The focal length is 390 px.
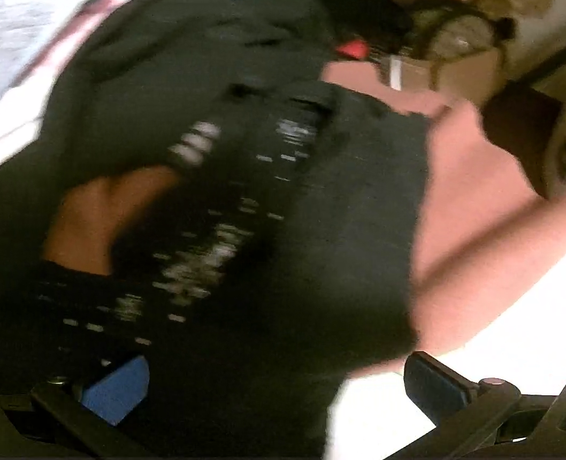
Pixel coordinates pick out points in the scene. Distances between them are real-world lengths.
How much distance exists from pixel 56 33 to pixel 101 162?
9.4cm

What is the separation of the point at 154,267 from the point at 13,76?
0.131m

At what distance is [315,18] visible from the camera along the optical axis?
0.722ft

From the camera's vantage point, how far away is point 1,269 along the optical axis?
142 millimetres

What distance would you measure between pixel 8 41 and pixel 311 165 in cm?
17.5

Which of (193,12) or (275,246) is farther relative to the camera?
(193,12)

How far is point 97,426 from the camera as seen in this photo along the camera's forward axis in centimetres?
6.7

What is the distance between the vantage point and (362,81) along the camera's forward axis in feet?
0.926

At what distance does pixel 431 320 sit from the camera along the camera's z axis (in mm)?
179

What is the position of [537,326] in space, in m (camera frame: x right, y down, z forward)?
(0.142, 0.051, 0.184)

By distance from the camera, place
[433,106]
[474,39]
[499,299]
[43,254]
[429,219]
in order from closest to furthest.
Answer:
1. [43,254]
2. [499,299]
3. [429,219]
4. [433,106]
5. [474,39]

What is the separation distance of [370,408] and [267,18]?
0.708ft

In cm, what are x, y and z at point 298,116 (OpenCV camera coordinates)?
(0.8, -5.7, 19.6)

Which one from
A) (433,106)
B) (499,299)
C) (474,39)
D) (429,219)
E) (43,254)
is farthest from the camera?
(474,39)

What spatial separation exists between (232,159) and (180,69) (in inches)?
2.16

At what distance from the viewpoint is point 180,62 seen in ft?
0.601

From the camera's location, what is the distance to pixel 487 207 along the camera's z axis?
0.689 feet

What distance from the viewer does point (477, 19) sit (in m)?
0.438

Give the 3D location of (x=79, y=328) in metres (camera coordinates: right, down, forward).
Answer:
(-0.081, 0.038, 0.142)

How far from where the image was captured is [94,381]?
9.2 cm

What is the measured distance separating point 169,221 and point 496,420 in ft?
0.468

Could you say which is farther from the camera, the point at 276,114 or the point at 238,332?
the point at 276,114

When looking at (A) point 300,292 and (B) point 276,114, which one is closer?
(A) point 300,292
